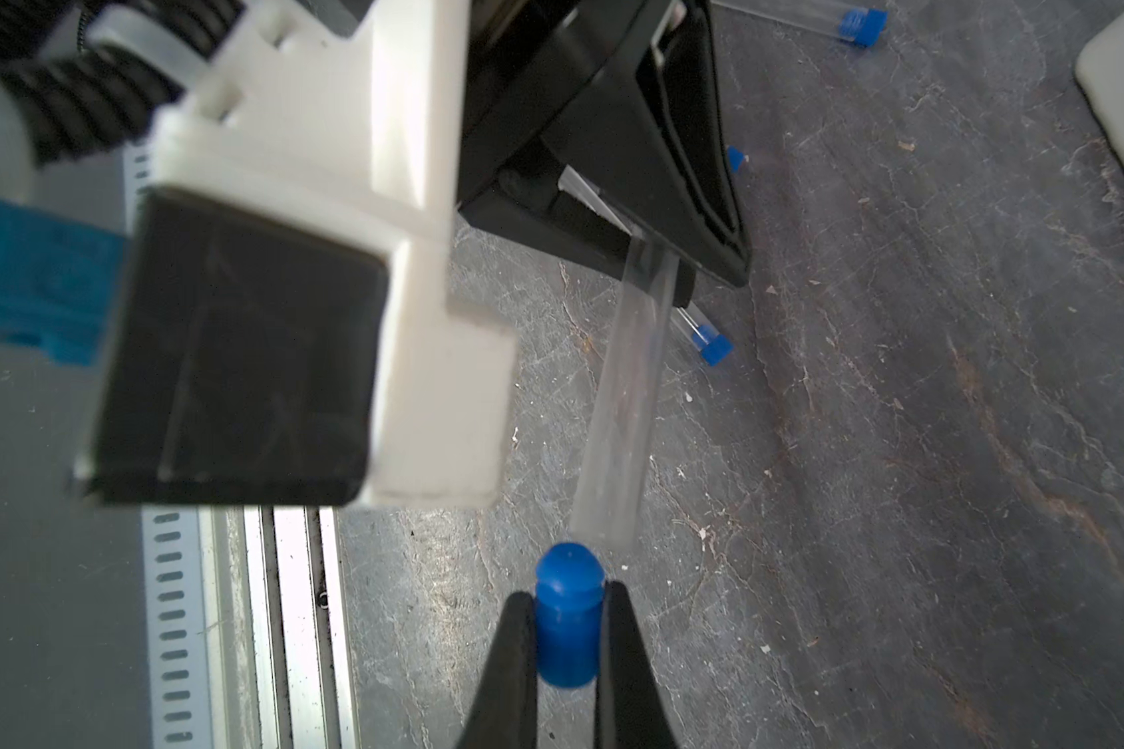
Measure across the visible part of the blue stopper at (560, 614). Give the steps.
Physical span ≈ 1.2 cm
Opposite edges: (535, 614), (601, 616)
Span in pixels = √((601 - 535)² + (616 - 614)²) = 66 px
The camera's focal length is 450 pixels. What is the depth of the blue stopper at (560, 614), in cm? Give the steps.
Distance from the camera = focal length × physical span / span in pixels = 450 × 1.2 / 66 = 8.2 cm
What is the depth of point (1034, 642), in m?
0.233
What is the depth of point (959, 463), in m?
0.244
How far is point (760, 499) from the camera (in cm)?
25.1
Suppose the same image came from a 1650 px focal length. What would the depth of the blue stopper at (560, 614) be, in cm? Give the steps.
Distance from the camera = focal length × physical span / span in pixels = 1650 × 1.2 / 66 = 30.0 cm
